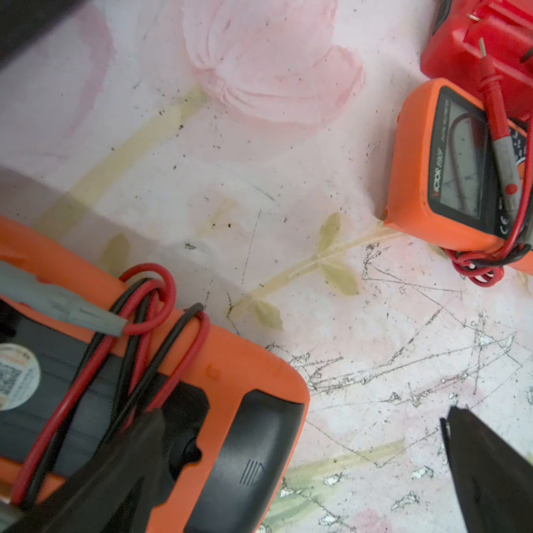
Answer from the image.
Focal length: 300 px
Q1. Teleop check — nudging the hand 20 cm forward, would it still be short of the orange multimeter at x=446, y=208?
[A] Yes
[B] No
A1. [B]

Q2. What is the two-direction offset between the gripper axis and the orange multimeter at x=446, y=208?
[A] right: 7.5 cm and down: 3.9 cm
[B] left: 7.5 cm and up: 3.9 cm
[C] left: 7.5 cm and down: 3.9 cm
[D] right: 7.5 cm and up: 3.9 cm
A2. [D]

